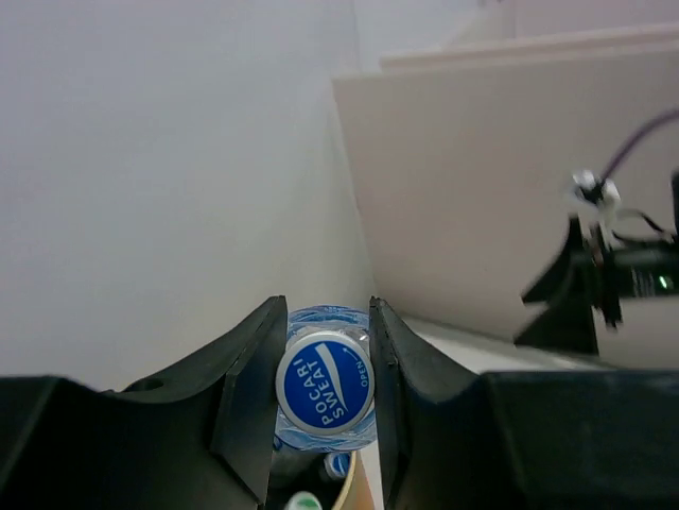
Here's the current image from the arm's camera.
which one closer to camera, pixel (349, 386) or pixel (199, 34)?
Pixel (349, 386), by the look of it.
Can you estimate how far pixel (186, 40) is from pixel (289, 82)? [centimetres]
~20.6 centimetres
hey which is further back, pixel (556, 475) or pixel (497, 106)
It's pixel (497, 106).
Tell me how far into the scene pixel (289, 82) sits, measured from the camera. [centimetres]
71.4 centimetres, roughly.
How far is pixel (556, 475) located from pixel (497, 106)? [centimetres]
Best guess: 73.0 centimetres.
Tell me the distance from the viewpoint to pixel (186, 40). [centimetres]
It's roughly 54.3 centimetres from the lens.
